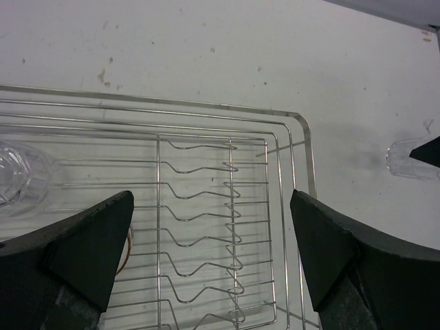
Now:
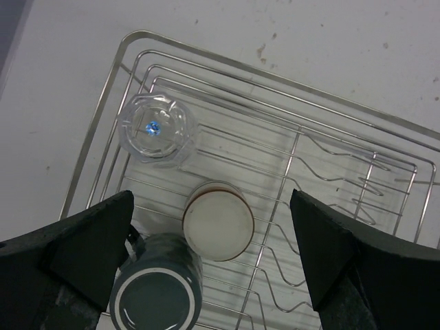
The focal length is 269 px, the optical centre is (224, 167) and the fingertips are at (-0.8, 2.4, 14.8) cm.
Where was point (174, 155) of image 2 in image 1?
[19, 195]
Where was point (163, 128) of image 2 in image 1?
[0, 173]
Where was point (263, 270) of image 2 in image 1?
[166, 277]
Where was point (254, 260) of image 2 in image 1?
[156, 270]
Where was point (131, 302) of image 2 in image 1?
out of view
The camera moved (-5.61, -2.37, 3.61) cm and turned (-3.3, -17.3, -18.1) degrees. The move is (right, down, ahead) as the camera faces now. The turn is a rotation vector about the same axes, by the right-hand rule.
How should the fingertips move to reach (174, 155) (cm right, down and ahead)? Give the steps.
In image 1: (19, 195)
Lens distortion: small
Without the rotation = (19, 195) rotated by (3.3, 17.3, 18.1) degrees = (128, 133)
Disparity in x = 128 - 174 = -46 px
Pixels from centre = 128 - 224 = -96 px
Depth = (focal length * move right - pixels from centre * move ahead) / disparity = (269 * (-5.61) - (-96) * 3.61) / (-46) = (-1509.09 - (-346.56)) / (-46) = -1162.53 / (-46) = 25.3 cm
Right of the camera = (x - centre x) * depth / focal length = (174 - 224) * 25.3 / 269 = -4.7 cm
Down from the camera = (y - centre y) * depth / focal length = (155 - 167) * 25.3 / 269 = -1.1 cm
From the fingertips = (right, down, depth) - fingertips = (-4.7, -1.1, 25.3) - (-0.8, 2.4, 14.8) = (-3.9, -3.5, 10.5) cm
Would the fingertips close on that exact spot? no
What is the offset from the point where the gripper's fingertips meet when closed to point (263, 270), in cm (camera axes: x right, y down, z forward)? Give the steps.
In image 1: (166, 277)
Lens distortion: small
Without the rotation = (166, 277) rotated by (3.3, 17.3, 18.1) degrees = (220, 246)
Disparity in x = 220 - 263 = -43 px
Pixels from centre = 220 - 224 = -4 px
Depth = (focal length * move right - pixels from centre * move ahead) / disparity = (269 * (-5.61) - (-4) * 3.61) / (-43) = (-1509.09 - (-14.44)) / (-43) = -1494.65 / (-43) = 34.8 cm
Right of the camera = (x - centre x) * depth / focal length = (263 - 224) * 34.8 / 269 = 5.0 cm
Down from the camera = (y - centre y) * depth / focal length = (270 - 167) * 34.8 / 269 = 13.3 cm
From the fingertips = (right, down, depth) - fingertips = (5.0, 13.3, 34.8) - (-0.8, 2.4, 14.8) = (5.8, 10.9, 20.0) cm
Would the fingertips close on that exact spot? no
